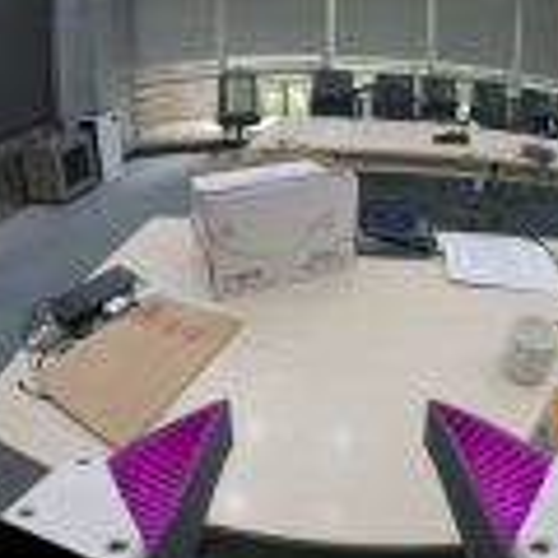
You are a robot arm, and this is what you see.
does the white cardboard box at (272, 220) sit further than 44 cm away from the lens
Answer yes or no. -> Yes.
Report the depth value at the spot at pixel (341, 332). -> 71.7 cm.
What distance separates the spot at pixel (141, 81) from the camera? -> 488.4 cm.
What distance separates the spot at pixel (44, 448) from the camera? -> 49.8 cm.
I'm wondering how far the spot at pixel (160, 67) is from the white cardboard box at (272, 220). -> 512.6 cm.
